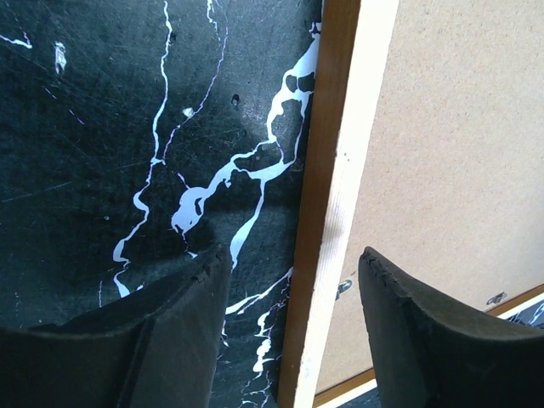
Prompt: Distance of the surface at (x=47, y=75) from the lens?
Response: 4.0 in

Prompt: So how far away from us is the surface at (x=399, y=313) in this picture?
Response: 3.4 in

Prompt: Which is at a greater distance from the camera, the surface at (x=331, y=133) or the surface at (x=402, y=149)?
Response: The surface at (x=402, y=149)

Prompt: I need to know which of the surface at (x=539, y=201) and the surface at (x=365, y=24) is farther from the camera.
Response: The surface at (x=539, y=201)

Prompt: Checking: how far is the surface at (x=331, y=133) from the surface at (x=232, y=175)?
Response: 1.6 in

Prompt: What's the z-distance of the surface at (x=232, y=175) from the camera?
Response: 5.6 in

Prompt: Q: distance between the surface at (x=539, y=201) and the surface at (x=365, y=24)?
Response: 8.7 in

